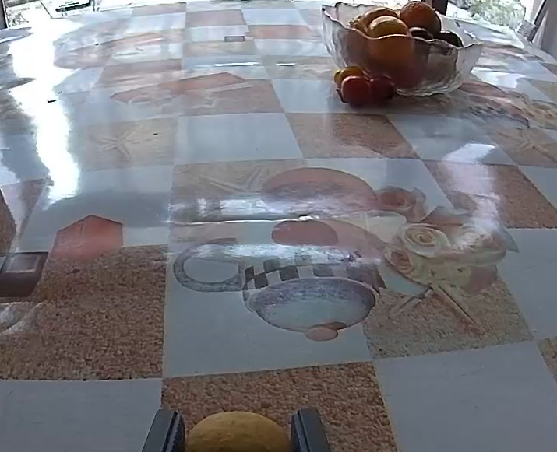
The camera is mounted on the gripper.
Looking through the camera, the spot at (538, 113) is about 35.4 cm away.
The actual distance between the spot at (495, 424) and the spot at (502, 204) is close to 13.3 cm.
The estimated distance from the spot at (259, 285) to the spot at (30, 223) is 11.0 cm.
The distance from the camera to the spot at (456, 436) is 12.4 cm.
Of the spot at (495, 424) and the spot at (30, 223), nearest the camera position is the spot at (495, 424).
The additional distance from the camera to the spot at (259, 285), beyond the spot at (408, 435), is 4.7 cm.
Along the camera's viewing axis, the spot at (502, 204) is 22.8 cm out.
